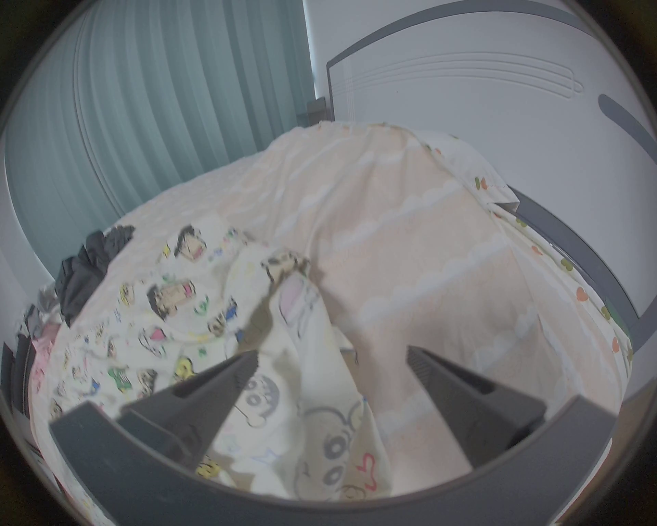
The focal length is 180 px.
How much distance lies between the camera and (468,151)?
22.0cm

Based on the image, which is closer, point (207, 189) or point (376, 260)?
point (376, 260)

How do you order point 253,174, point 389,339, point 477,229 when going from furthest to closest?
1. point 253,174
2. point 477,229
3. point 389,339

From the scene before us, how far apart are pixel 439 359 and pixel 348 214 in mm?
147

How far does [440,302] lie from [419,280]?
26 mm

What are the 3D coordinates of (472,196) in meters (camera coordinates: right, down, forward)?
(0.157, -0.073, 0.152)

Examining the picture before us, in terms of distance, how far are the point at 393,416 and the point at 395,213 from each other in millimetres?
176

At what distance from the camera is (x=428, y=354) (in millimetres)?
75

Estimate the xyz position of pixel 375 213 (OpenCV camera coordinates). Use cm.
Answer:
(4.9, -5.2, 17.7)

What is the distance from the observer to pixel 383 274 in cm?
15.2

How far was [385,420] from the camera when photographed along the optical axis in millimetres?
88

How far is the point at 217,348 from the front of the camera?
12.2 cm

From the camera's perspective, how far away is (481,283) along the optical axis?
126 millimetres

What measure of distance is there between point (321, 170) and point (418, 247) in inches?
5.93

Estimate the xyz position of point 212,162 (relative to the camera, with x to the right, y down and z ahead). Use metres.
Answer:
(-0.839, -0.733, 1.035)

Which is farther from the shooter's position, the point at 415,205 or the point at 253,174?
the point at 253,174

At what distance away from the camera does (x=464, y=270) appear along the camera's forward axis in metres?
0.136

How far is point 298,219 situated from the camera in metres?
0.190

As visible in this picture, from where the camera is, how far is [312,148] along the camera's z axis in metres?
0.258

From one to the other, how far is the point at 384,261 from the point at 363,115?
78.6 cm

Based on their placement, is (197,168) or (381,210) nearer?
(381,210)

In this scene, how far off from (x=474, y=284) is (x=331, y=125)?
18.07 inches

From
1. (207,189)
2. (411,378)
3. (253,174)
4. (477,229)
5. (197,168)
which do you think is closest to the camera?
(411,378)
